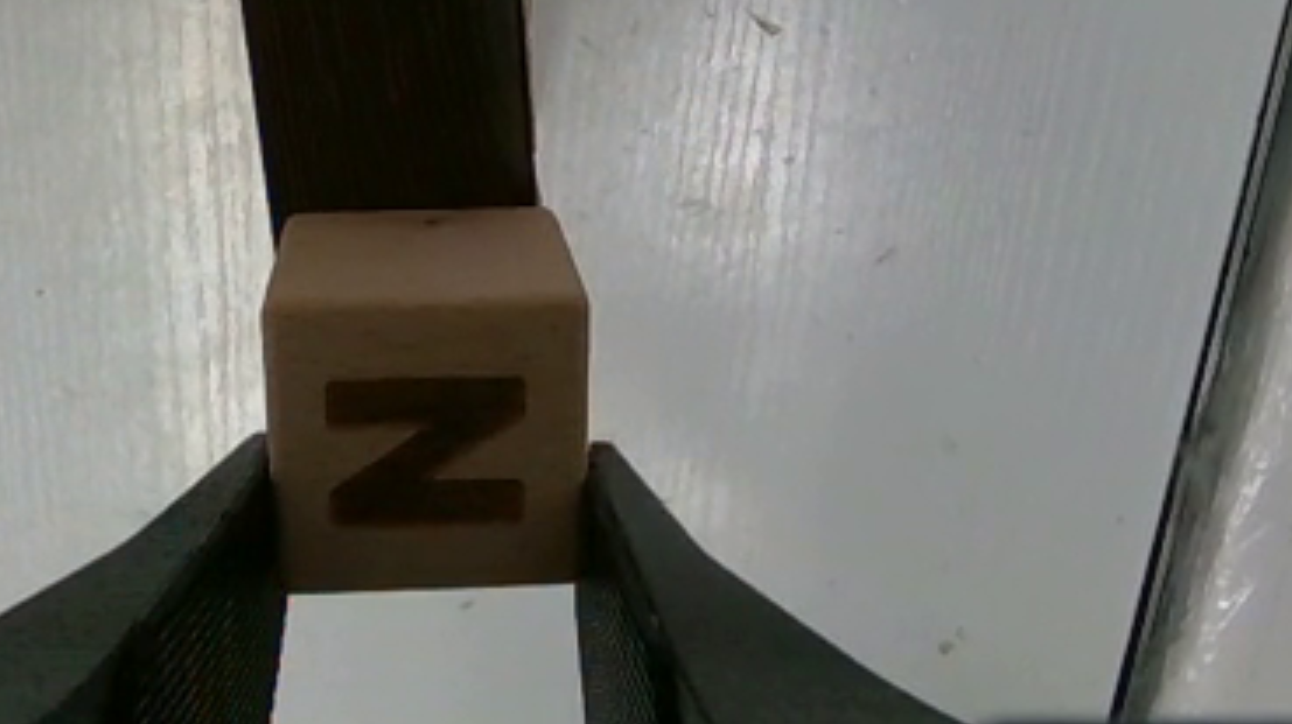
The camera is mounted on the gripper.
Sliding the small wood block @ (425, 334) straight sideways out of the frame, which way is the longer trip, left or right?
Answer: right
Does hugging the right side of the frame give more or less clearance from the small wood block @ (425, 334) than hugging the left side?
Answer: more
